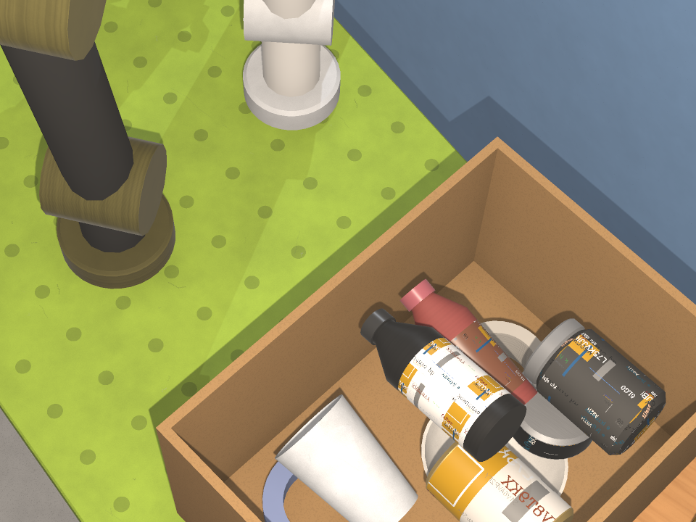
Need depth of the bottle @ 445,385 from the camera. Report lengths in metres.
1.2 m.
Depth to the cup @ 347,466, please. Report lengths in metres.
1.3 m.
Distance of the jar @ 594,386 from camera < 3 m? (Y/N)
Y.
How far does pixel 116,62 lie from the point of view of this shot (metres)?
1.6 m.
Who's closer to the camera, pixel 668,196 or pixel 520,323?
Pixel 520,323.
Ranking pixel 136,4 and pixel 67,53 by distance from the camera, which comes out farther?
Pixel 136,4.
